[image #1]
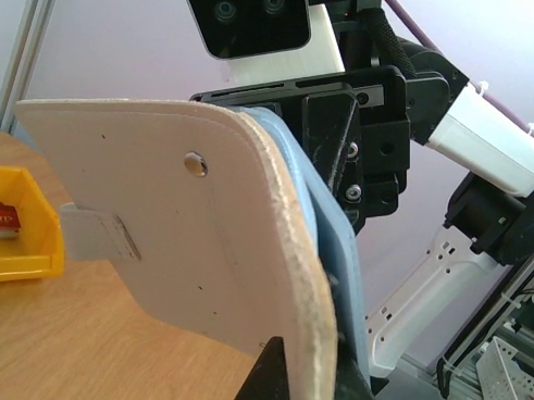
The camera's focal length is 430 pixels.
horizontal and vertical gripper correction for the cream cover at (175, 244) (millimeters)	left 39, then up 6
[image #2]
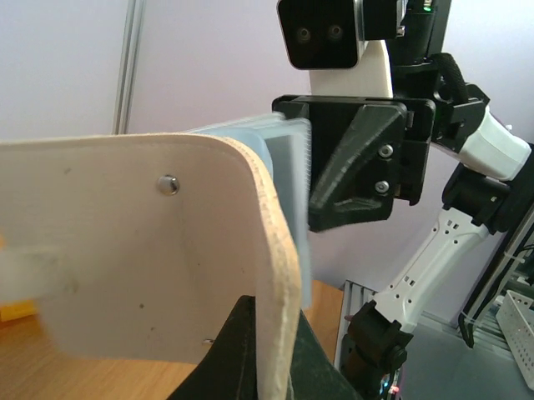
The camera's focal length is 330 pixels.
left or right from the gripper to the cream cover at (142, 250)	left
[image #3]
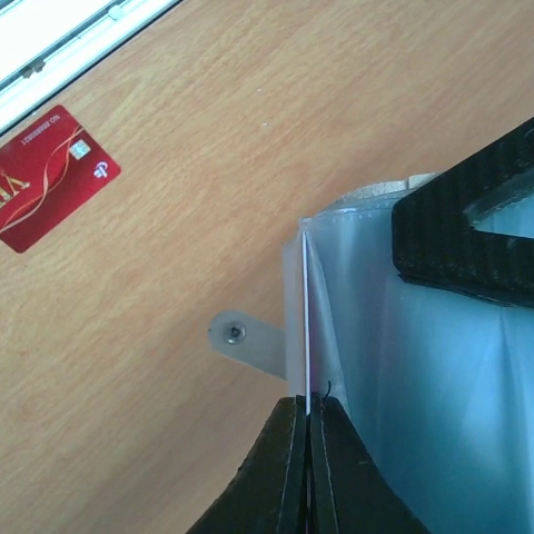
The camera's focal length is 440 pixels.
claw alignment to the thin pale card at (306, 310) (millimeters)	left 0, then up 18
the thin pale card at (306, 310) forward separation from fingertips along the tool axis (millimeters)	16
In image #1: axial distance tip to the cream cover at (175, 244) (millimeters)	39
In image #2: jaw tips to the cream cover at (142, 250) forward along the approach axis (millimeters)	37
